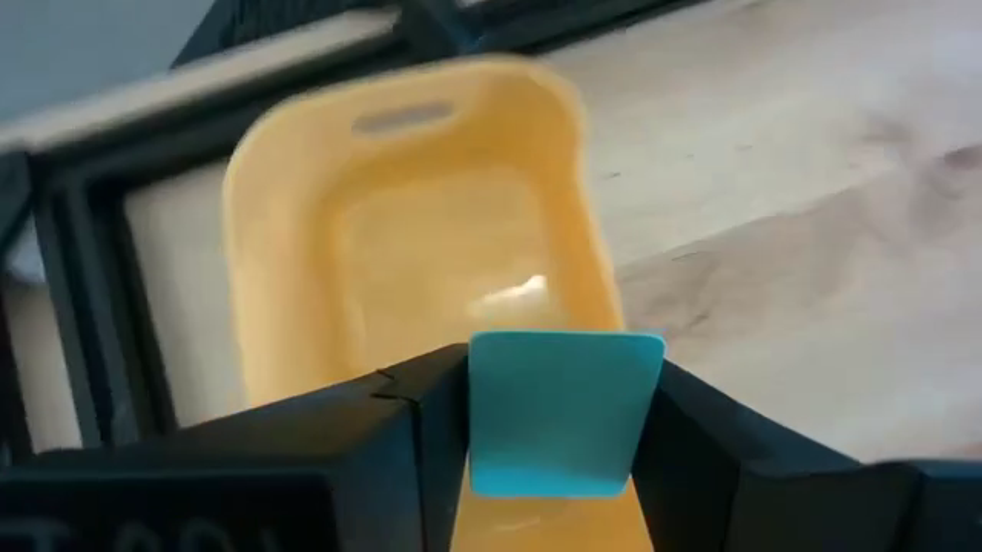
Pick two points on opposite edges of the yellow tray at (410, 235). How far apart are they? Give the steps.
Real size ≈ 10.3 cm
Opposite edges: (230, 259), (581, 185)
Apparent size = sqrt((581 - 230)^2 + (259 - 185)^2) = 359 px
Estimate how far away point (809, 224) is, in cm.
19.3
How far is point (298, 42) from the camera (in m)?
0.20
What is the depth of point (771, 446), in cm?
6.2
